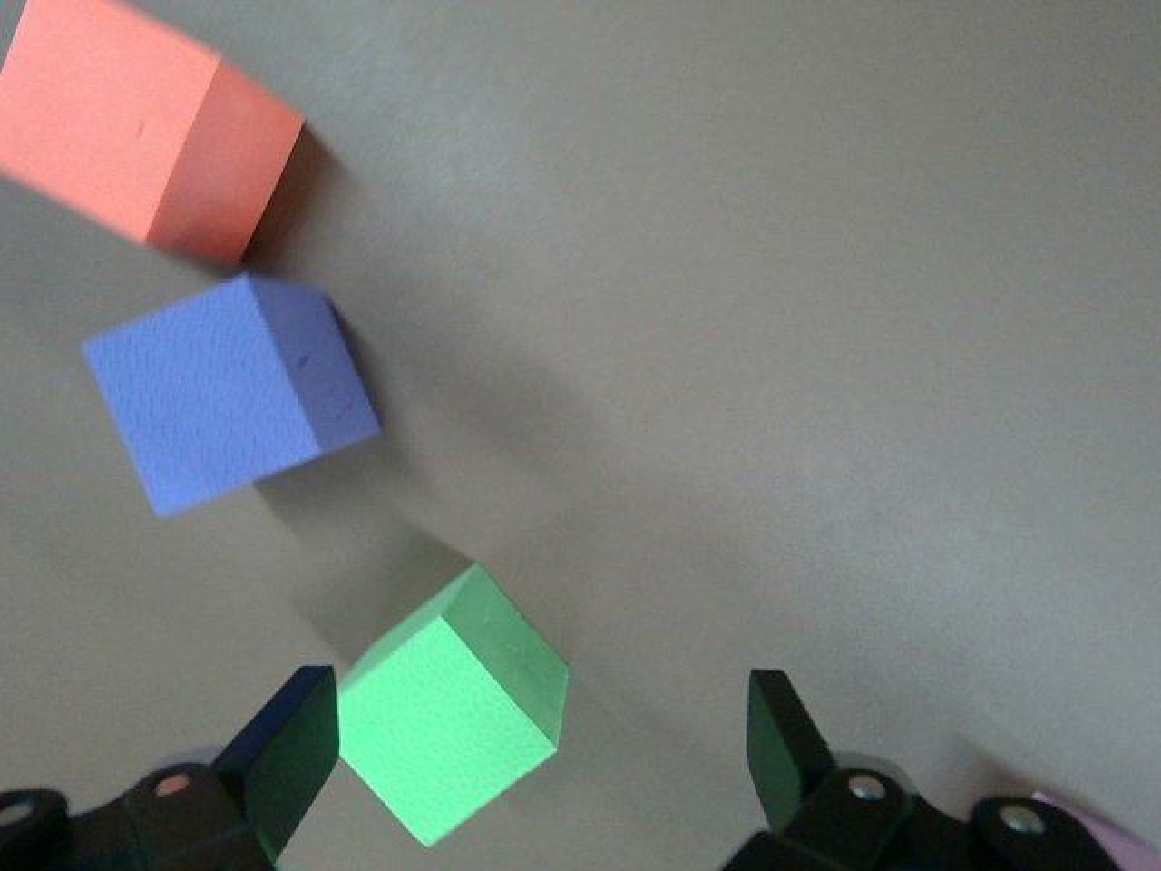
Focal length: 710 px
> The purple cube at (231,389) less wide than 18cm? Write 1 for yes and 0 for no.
1
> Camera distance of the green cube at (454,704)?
around 23.2cm
